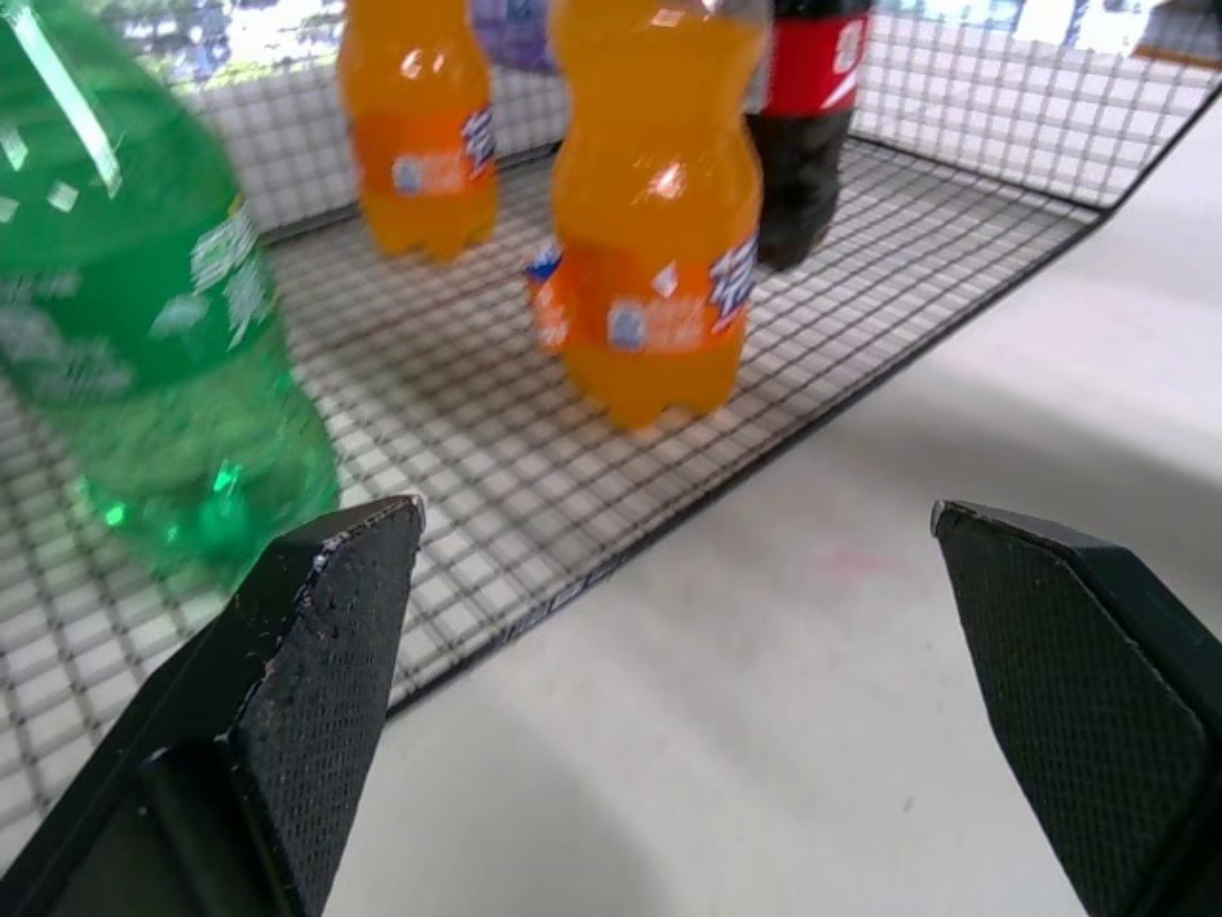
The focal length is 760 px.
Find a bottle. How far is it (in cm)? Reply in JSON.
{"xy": [413, 67], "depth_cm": 29.1}
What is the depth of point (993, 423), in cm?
25.6
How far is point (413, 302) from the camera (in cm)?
32.6
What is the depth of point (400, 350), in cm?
30.0
